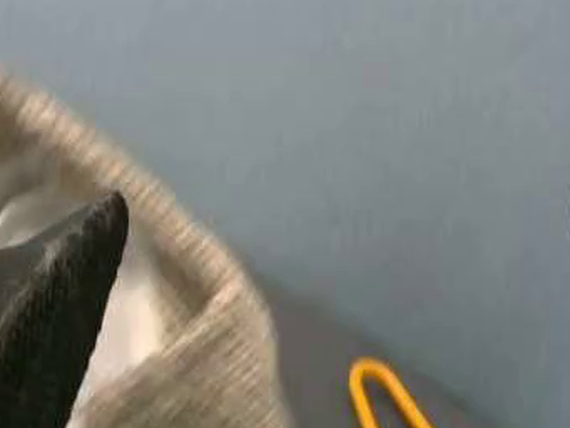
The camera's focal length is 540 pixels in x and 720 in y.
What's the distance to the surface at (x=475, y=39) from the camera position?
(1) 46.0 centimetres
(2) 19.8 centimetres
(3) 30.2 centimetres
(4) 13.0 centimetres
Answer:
1
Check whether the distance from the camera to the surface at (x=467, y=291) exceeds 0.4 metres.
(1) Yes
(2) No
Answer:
1
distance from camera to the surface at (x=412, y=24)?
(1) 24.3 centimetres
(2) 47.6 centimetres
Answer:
2
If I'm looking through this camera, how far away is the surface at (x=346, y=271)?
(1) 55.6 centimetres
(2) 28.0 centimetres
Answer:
1
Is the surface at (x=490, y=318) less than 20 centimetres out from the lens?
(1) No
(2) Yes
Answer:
1
